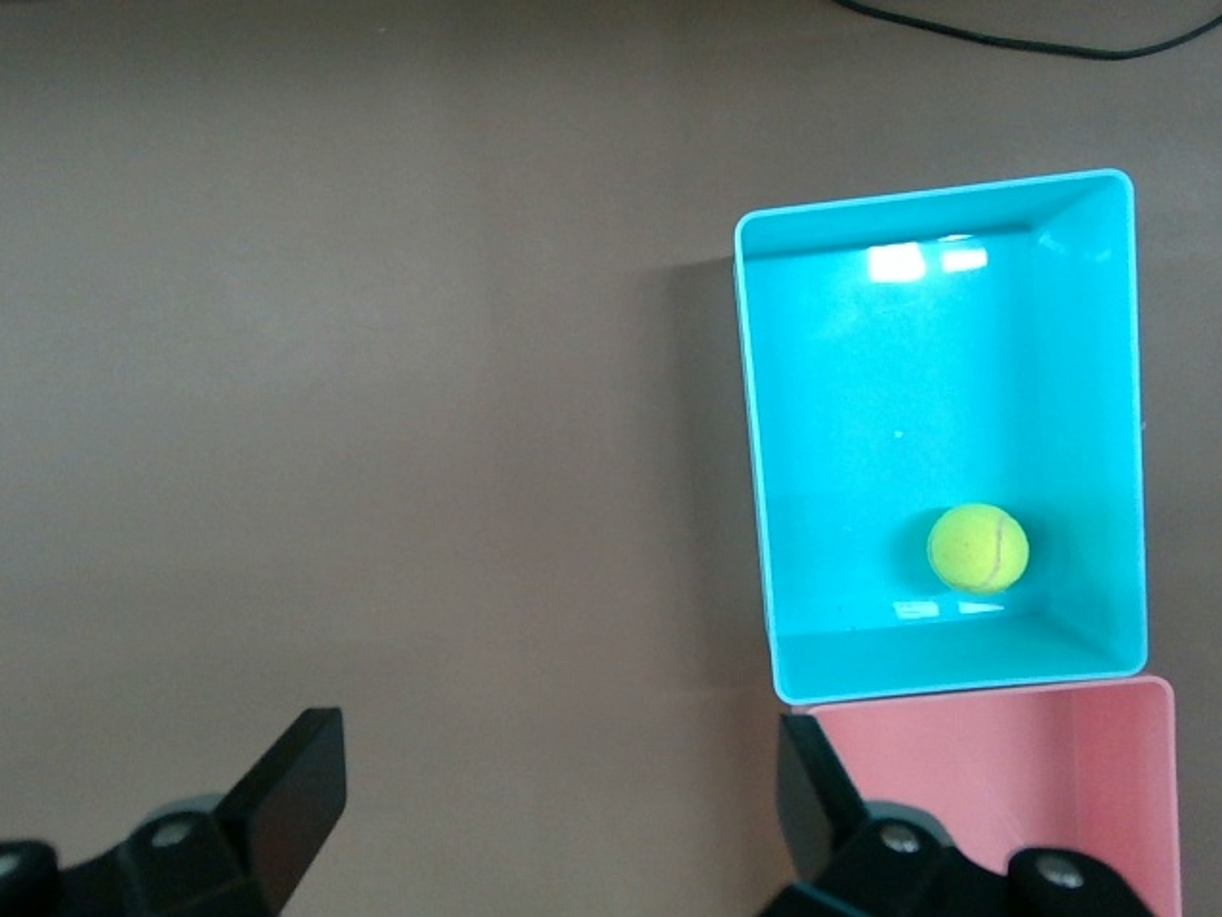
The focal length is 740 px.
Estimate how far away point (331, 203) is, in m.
0.57
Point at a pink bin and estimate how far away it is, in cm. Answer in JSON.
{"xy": [1058, 765], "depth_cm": 58.8}
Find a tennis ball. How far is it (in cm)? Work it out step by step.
Pixel: (978, 543)
Edges: (978, 505), (978, 593)
Apparent size = 593 - 505 = 88 px
Physical size ≈ 6.4 cm
Depth = focal length × physical size / apparent size = 740 × 6.4 / 88 = 53.8 cm
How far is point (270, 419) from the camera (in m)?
0.59
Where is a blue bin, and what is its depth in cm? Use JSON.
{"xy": [940, 339], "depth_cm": 56.5}
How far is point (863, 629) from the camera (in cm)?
59.0
